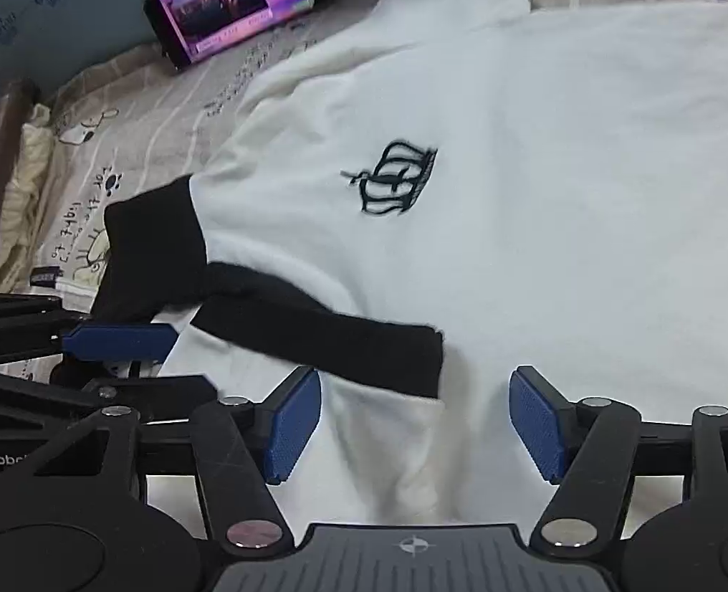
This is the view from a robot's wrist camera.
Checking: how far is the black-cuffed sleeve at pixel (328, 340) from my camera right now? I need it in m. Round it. Approximately 0.20 metres.
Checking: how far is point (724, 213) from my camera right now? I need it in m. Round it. Approximately 0.15 metres.
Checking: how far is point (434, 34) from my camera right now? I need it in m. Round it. Approximately 0.26 metres.
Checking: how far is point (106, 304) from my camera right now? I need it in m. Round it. Approximately 0.28 metres.
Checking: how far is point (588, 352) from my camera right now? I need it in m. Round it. Approximately 0.16 metres.
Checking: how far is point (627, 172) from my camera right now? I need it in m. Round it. Approximately 0.18 metres.
